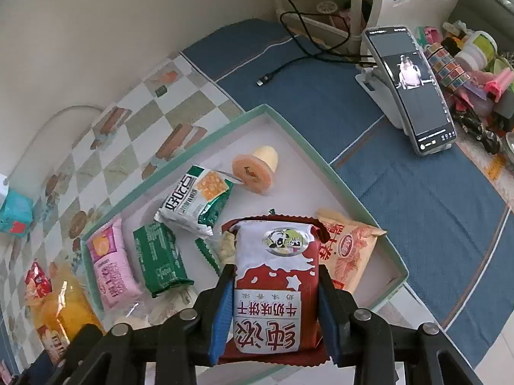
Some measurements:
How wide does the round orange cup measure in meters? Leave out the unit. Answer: 0.041
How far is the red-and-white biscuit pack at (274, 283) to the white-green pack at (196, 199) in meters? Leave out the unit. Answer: 0.142
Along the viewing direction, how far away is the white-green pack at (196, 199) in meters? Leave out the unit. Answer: 0.212
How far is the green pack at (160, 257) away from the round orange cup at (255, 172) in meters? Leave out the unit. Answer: 0.122
